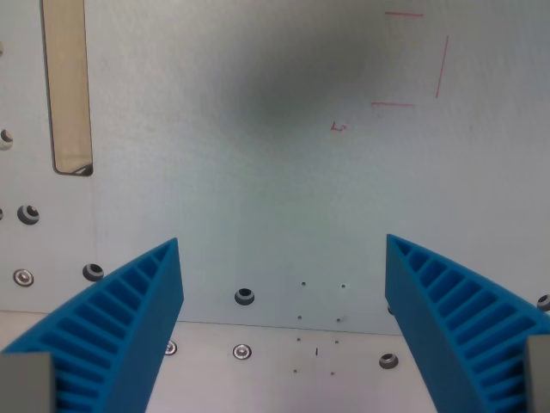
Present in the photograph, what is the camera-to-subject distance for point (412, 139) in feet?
1.40

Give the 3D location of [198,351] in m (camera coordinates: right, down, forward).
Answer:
(-0.077, 0.136, 0.507)

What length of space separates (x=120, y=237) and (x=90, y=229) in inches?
1.04

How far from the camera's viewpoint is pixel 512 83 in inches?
16.07

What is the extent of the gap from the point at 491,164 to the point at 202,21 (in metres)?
0.26

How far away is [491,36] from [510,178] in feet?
0.39

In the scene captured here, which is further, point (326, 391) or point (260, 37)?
point (326, 391)

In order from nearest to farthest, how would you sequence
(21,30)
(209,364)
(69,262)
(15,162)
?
(21,30) < (15,162) < (69,262) < (209,364)

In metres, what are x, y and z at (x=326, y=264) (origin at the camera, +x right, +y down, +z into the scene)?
(0.045, 0.048, 0.473)

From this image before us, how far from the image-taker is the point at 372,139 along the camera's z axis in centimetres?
42.6

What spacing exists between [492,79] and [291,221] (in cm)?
19.7

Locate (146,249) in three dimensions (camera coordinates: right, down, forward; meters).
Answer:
(-0.118, 0.034, 0.467)

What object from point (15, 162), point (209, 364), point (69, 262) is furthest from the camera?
point (209, 364)

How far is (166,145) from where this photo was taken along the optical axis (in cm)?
42.7

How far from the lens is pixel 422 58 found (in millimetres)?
401

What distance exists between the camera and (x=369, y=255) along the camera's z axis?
469 mm

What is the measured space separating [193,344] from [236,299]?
2.56 inches

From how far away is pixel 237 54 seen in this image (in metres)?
0.40

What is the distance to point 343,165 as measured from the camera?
435mm

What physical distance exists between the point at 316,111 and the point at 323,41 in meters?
0.05

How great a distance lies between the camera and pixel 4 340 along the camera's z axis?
498 mm

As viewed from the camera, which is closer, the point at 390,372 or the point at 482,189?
the point at 482,189
